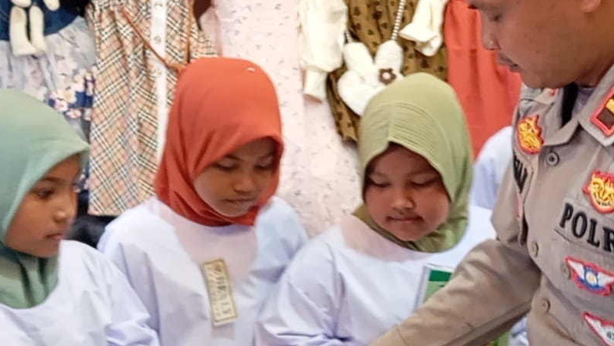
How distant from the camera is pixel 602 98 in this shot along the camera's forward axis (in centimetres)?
116

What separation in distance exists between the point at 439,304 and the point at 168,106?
1.42 meters

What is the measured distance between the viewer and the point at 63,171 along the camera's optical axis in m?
1.74

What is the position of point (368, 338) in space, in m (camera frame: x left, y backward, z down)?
(-0.12, -1.92, 0.33)

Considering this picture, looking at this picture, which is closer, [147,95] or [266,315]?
[266,315]

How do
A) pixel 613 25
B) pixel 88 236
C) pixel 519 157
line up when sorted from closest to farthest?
pixel 613 25
pixel 519 157
pixel 88 236

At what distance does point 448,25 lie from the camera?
9.81 ft

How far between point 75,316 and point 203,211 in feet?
1.23

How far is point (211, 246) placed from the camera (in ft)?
6.66

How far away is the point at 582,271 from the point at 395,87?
0.92 metres

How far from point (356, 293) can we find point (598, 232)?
0.82m

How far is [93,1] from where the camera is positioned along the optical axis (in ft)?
8.93

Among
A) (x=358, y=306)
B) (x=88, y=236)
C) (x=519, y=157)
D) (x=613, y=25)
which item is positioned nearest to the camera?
(x=613, y=25)

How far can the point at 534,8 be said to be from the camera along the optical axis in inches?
44.1

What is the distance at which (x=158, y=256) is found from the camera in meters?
1.99

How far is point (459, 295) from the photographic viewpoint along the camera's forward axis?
1.55m

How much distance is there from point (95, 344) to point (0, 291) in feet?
0.69

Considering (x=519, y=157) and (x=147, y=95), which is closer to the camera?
(x=519, y=157)

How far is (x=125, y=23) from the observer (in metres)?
2.71

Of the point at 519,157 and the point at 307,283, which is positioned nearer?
the point at 519,157

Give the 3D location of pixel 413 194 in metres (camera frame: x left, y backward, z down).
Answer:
(-0.22, -1.93, 0.04)

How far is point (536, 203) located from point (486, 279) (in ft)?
0.83

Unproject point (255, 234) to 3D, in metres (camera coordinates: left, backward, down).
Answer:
(0.11, -2.09, 0.13)
